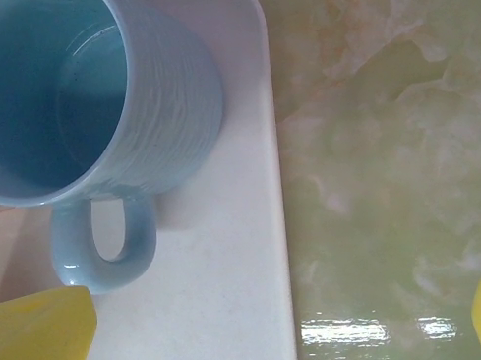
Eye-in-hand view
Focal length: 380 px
Moving sideways at a steady speed, the blue cup would exit the picture slowest by heading which way, right or left? right
If only the left half of the picture were blacked out, would the blue cup be mostly blacked out too? yes
